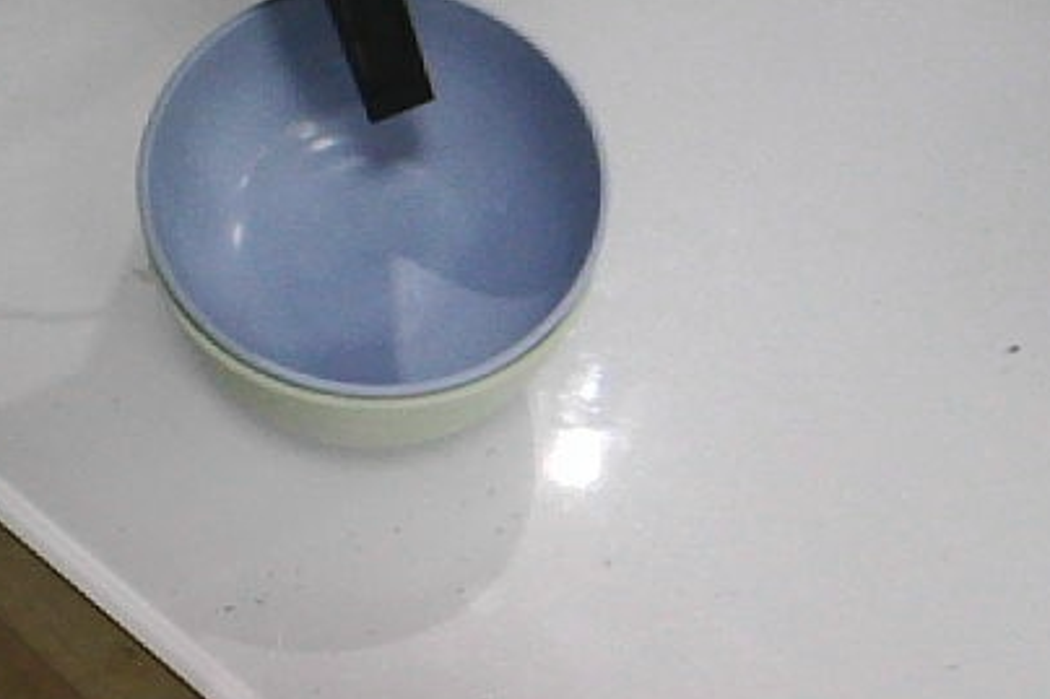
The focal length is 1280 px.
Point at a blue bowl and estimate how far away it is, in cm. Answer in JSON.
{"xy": [349, 255], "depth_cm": 42.4}
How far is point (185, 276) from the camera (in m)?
0.379
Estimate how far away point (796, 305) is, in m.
0.446
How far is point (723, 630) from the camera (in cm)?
38.3
